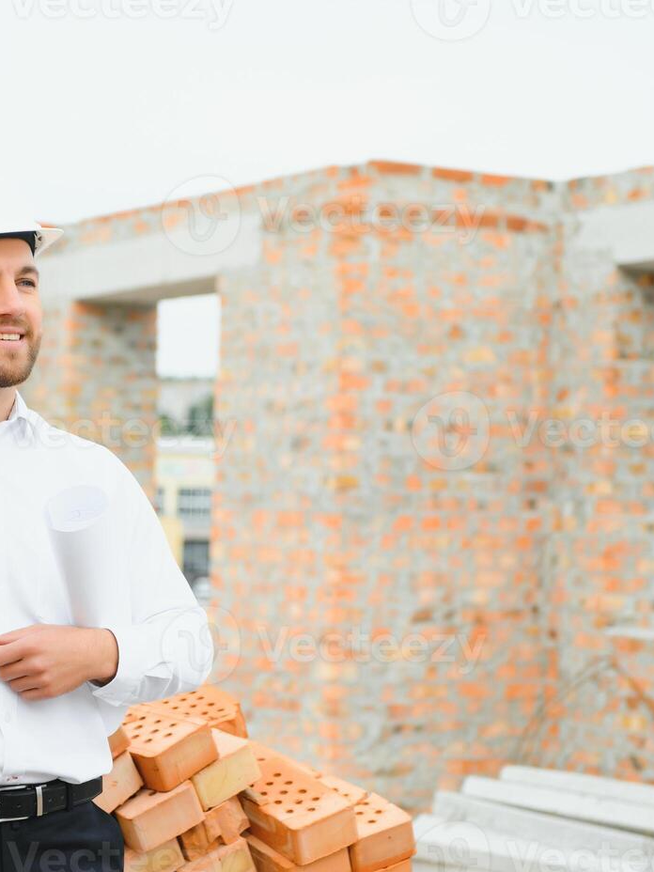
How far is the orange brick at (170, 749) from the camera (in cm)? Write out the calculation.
Opposite edges: (128, 749), (216, 749)
Real span ≈ 23.8 cm
Apparent span = 216 - 128 = 88 px
Focal length ≈ 1200 px
Distance from the camera = focal length × real span / apparent span = 1200 × 23.8 / 88 = 324.5 cm
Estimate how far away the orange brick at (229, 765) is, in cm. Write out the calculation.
Opposite edges: (191, 781), (253, 750)
Real span ≈ 19.7 cm
Apparent span = √((253 - 191)² + (781 - 750)²) = 69 px
Distance from the camera = focal length × real span / apparent span = 1200 × 19.7 / 69 = 342.6 cm
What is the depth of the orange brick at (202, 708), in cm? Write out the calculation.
Opposite edges: (154, 703), (247, 735)
Real span ≈ 31.8 cm
Apparent span = √((247 - 154)² + (735 - 703)²) = 98 px
Distance from the camera = focal length × real span / apparent span = 1200 × 31.8 / 98 = 389.4 cm
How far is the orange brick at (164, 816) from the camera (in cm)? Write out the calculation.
Opposite edges: (121, 830), (198, 797)
Real span ≈ 22.2 cm
Apparent span = √((198 - 121)² + (830 - 797)²) = 84 px
Distance from the camera = focal length × real span / apparent span = 1200 × 22.2 / 84 = 317.1 cm
